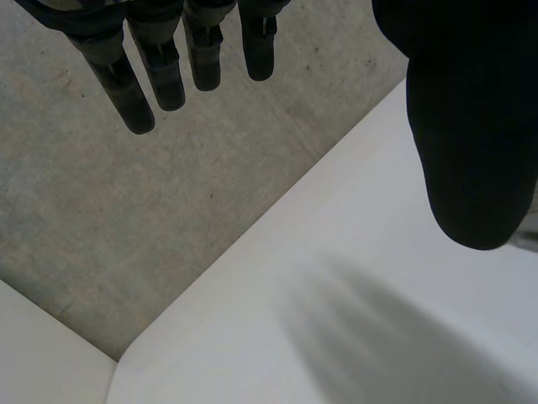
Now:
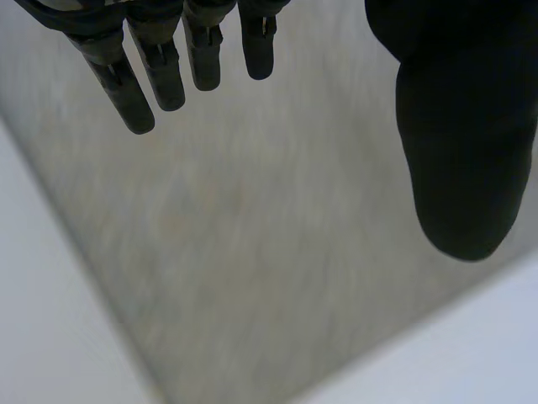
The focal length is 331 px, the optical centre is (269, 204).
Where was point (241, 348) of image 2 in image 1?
[123, 252]
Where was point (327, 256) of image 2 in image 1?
[187, 138]
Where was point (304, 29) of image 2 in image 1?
out of view
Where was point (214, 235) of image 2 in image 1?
[52, 142]
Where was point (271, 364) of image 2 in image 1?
[160, 260]
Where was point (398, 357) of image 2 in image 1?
[276, 218]
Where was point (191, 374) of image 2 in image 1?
[78, 291]
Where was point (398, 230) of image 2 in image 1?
[256, 95]
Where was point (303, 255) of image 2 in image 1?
[161, 142]
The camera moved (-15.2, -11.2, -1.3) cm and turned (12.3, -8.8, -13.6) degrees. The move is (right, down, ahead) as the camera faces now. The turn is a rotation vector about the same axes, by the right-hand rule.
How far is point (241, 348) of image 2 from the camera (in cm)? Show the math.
In image 1: (123, 252)
Lens distortion: small
Corrected for the turn = (123, 252) rotated by (-12.3, 8.8, 13.6) degrees = (160, 292)
Shift in x = 160 − 241 = -81 px
Pixels from centre = 160 − 269 = -109 px
Depth = (focal length × move right − pixels from centre × move ahead) / shift = (331 × (-15.2) − (-109) × (-1.3)) / (-81) = (-5031.2 − 141.7) / (-81) = -5172.9 / (-81) = 63.9 cm
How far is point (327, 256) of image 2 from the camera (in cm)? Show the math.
In image 1: (187, 138)
Lens distortion: small
Corrected for the turn = (187, 138) rotated by (-12.3, 8.8, 13.6) degrees = (249, 199)
Shift in x = 249 − 327 = -78 px
Pixels from centre = 249 − 269 = -20 px
Depth = (focal length × move right − pixels from centre × move ahead) / shift = (331 × (-15.2) − (-20) × (-1.3)) / (-78) = (-5031.2 − 26) / (-78) = -5057.2 / (-78) = 64.8 cm
